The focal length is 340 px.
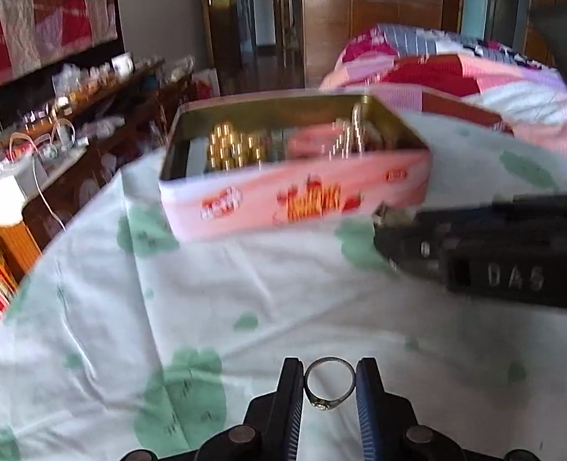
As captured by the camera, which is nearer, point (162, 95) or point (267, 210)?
point (267, 210)

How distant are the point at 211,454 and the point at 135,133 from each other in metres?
1.667

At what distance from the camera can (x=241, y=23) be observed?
3405 millimetres

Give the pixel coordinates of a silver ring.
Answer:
[330, 382]

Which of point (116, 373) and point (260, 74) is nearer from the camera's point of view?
point (116, 373)

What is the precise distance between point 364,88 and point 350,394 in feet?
2.131

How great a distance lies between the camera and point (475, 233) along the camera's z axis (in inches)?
4.65

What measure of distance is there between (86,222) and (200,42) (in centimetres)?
298.2

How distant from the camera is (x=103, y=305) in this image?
0.631 feet

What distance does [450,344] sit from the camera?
0.507ft

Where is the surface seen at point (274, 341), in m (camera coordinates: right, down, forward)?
(-0.005, 0.056, 0.168)

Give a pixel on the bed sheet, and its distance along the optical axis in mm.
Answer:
(212, 287), 203 mm

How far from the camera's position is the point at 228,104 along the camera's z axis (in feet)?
1.078

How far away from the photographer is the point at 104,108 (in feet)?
4.534

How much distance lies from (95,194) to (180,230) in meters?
1.173

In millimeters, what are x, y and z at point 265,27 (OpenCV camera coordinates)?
(-304, -2558, 3747)

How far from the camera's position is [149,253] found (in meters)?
0.231

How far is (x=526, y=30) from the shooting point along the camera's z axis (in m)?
1.985

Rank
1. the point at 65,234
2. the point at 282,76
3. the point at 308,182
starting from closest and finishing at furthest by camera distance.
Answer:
the point at 308,182 < the point at 65,234 < the point at 282,76
